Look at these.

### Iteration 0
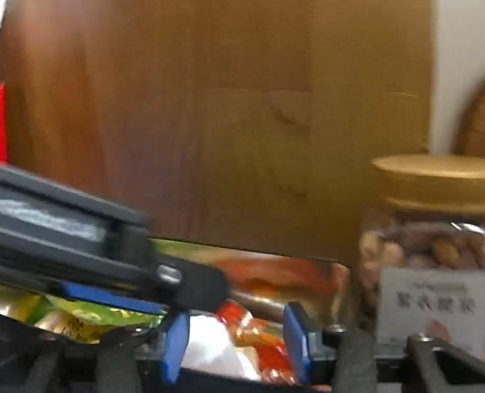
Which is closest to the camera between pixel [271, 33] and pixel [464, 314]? pixel [464, 314]
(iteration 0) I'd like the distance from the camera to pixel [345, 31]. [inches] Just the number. 9.8
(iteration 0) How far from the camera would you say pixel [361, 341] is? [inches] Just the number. 3.6

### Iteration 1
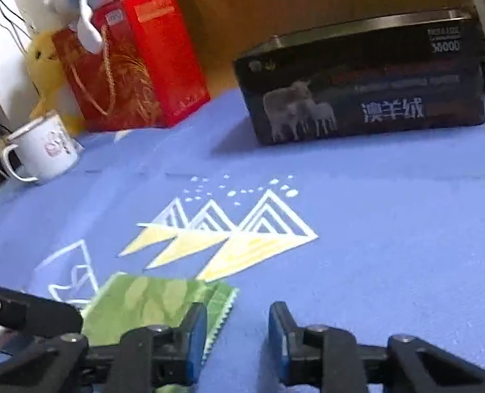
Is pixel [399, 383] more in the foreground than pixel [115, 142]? Yes
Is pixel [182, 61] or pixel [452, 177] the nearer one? pixel [452, 177]
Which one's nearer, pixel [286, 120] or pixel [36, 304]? pixel [36, 304]
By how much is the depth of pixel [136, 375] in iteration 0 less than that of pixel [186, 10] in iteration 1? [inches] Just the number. 18.6
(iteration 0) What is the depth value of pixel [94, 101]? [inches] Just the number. 13.6
